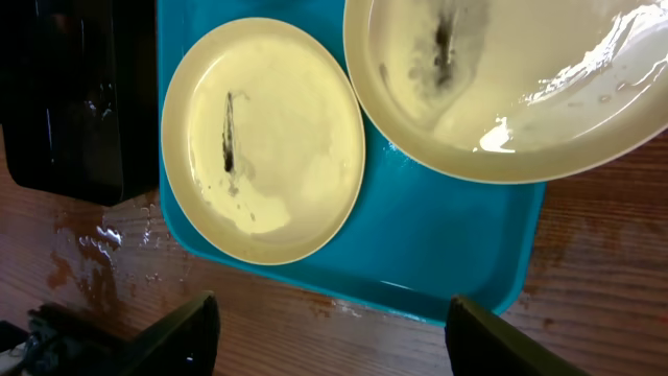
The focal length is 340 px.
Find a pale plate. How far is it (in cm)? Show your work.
Position in the image: (267, 208)
Edge pixels: (247, 19), (278, 263)
Size in pixels = sqrt((278 - 247)**2 + (263 - 19)**2) = 246 px
Physical size ~ 18.6 cm
Distance = focal length * physical size / size in pixels = 340 * 18.6 / 246 = 25.7 cm
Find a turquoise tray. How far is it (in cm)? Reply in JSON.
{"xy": [432, 241], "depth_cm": 23.6}
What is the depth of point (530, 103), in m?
0.194
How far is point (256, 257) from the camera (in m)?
0.277
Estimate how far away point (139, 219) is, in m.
0.354
